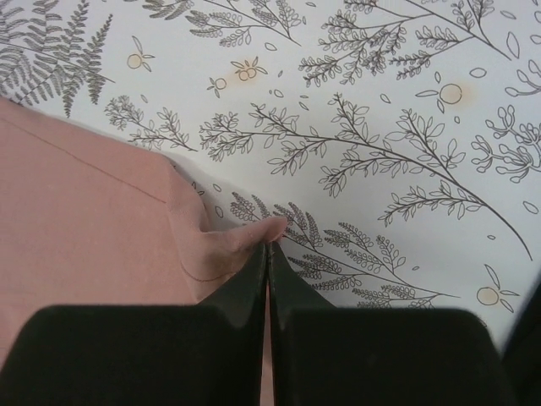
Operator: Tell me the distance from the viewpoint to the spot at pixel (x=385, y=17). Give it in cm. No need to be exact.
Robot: Roughly 15 cm from the viewpoint.
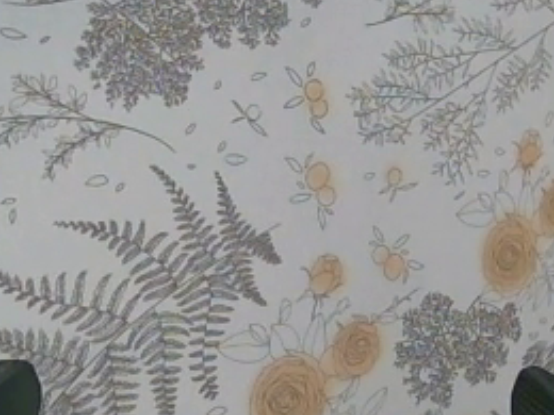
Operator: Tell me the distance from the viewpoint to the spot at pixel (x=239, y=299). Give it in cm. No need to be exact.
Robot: Roughly 35 cm from the viewpoint.
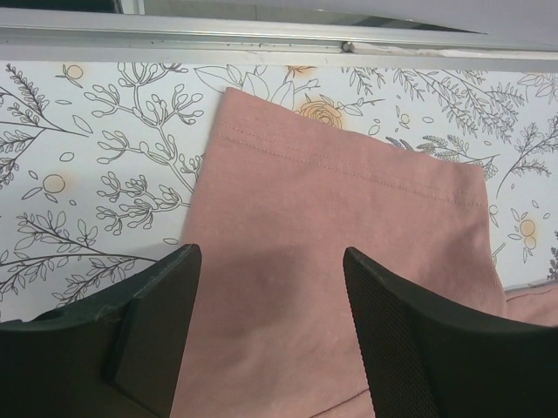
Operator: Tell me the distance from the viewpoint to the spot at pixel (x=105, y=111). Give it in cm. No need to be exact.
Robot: Roughly 16 cm from the viewpoint.
